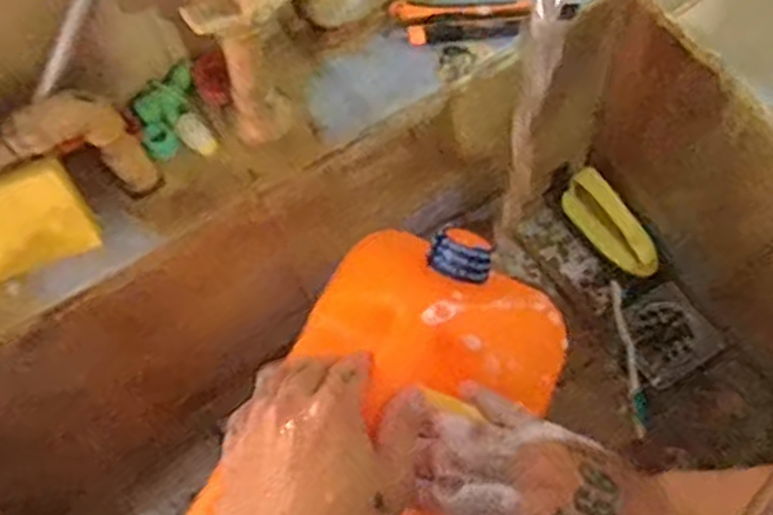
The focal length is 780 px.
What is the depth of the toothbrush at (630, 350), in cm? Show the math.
Edges: (615, 280), (643, 436)
Physical size parallel to the image plane ≈ 17.5 cm
Size in the image = √((643 − 615)² + (436 − 280)²) = 158 px
Distance from the camera = focal length × physical size ÷ size in the image = 780 × 17.5 ÷ 158 = 86.4 cm
